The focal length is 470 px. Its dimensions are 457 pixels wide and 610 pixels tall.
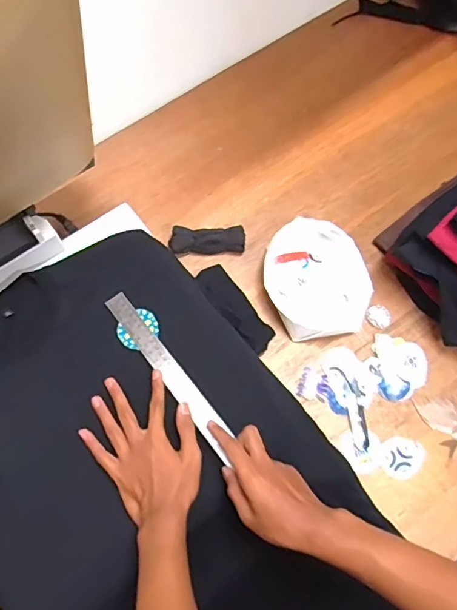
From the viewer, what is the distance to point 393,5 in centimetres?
100.5

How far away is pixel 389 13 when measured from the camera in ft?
3.28

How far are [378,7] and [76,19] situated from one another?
2.778 ft

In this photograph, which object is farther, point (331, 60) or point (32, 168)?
point (331, 60)

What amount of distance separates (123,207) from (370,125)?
511mm

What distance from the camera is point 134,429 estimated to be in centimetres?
58.4

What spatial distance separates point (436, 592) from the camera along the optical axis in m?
0.41

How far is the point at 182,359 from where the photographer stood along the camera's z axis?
2.056 ft

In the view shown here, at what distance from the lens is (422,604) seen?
1.355 feet

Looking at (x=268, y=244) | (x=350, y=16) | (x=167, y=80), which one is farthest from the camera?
(x=350, y=16)

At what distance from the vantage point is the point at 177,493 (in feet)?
1.75

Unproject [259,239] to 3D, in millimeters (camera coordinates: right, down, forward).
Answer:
(55, -116, 830)

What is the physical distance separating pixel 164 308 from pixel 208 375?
0.12 metres

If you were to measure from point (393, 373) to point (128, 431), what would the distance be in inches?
16.68

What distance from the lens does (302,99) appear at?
91.8 cm

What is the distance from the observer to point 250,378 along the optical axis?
62.7 centimetres

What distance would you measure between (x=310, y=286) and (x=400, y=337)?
0.547 ft

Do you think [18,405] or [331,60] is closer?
[18,405]

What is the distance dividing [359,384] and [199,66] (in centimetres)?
67.1

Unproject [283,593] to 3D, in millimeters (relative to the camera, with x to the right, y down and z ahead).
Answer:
(78, 404, 658)

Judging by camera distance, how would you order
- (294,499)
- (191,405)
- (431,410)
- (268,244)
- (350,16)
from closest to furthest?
(294,499), (191,405), (431,410), (268,244), (350,16)

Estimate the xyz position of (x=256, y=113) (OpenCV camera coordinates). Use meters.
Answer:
(0.054, -0.377, 0.922)

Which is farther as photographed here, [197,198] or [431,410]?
[197,198]
